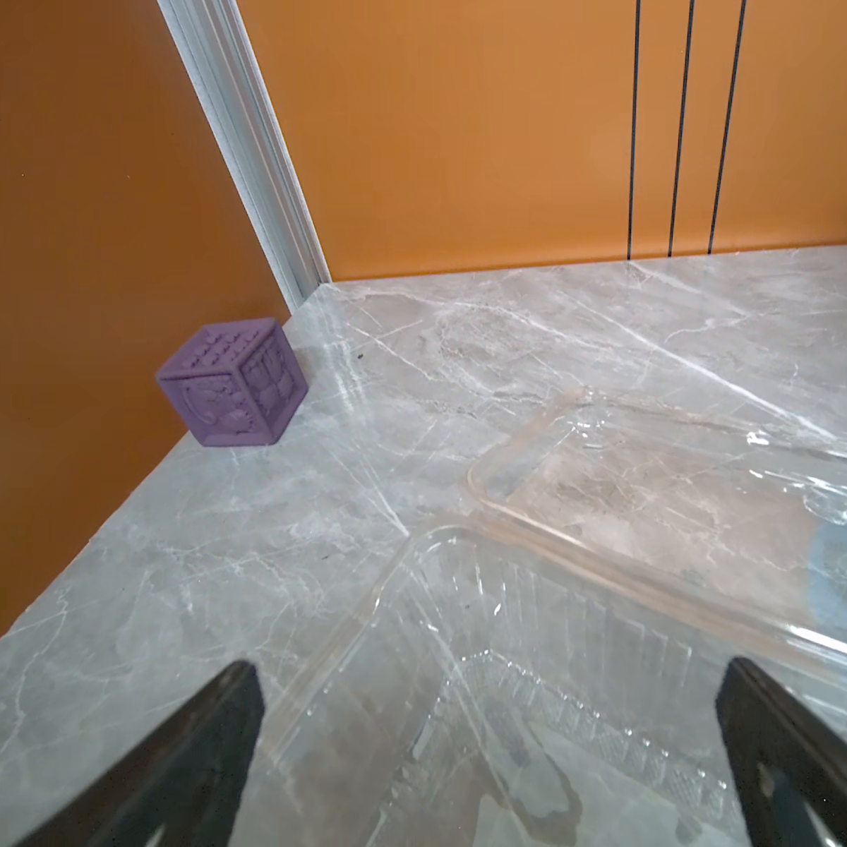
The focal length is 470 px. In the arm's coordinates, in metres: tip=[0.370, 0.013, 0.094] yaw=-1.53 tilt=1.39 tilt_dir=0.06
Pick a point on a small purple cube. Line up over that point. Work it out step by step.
Small purple cube: pixel (232, 380)
Going straight down, the gripper lands at: (527, 820)
Offset right in the picture ≈ -0.156 m
Offset up in the picture ≈ 0.189 m
Picture right, in the arm's axes = (cos(yaw), sin(yaw)) = (cos(-1.53), sin(-1.53)) = (0.041, -0.999)
Picture up, in the arm's axes = (-sin(yaw), cos(yaw)) = (0.999, 0.041)
Move = offset right · picture right + offset up · picture up = -0.156 · (0.041, -0.999) + 0.189 · (0.999, 0.041) = (0.182, 0.164) m
Target = tip + move = (0.370, 0.013) + (0.182, 0.164) = (0.552, 0.177) m
Distance to move = √(0.182² + 0.164²) = 0.245 m
Lined up to begin with (within 0.02 m)? 0.245 ≥ 0.02, so no
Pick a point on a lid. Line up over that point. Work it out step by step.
Lid: pixel (834, 542)
Going straight down, the gripper lands at: (527, 820)
Offset right in the picture ≈ 0.135 m
Offset up in the picture ≈ 0.083 m
Picture right, in the arm's axes = (cos(yaw), sin(yaw)) = (cos(-1.53), sin(-1.53)) = (0.041, -0.999)
Picture up, in the arm's axes = (-sin(yaw), cos(yaw)) = (0.999, 0.041)
Move = offset right · picture right + offset up · picture up = 0.135 · (0.041, -0.999) + 0.083 · (0.999, 0.041) = (0.088, -0.131) m
Target = tip + move = (0.370, 0.013) + (0.088, -0.131) = (0.458, -0.118) m
Distance to move = √(0.088² + (-0.131)²) = 0.158 m
Lined up to begin with (within 0.02 m)? 0.158 ≥ 0.02, so no
